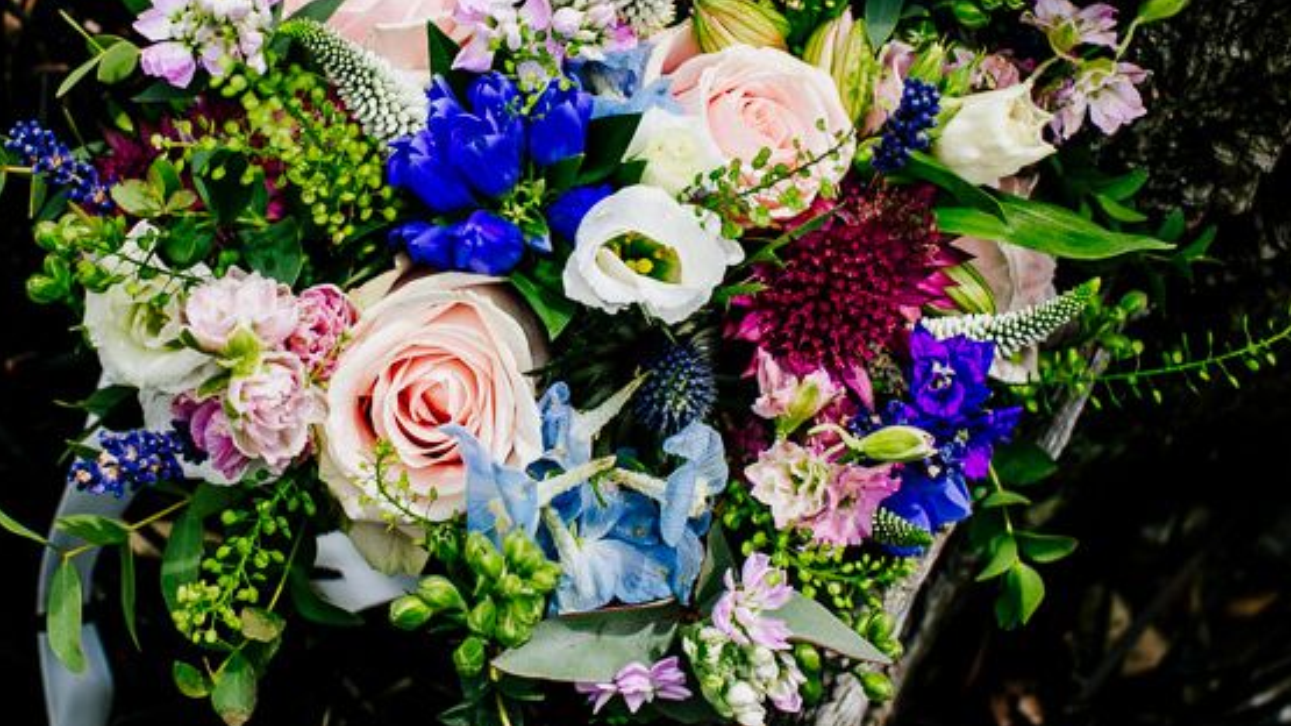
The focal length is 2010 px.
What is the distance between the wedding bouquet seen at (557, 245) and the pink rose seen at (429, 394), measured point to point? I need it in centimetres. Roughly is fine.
5 centimetres
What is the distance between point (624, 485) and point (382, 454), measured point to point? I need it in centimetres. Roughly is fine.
7 centimetres
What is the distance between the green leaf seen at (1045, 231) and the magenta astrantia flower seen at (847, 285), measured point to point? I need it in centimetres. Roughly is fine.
6 centimetres
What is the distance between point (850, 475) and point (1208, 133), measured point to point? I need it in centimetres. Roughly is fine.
16 centimetres
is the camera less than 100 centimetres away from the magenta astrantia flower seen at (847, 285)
yes
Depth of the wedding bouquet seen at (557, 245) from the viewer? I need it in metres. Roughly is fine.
0.51 metres
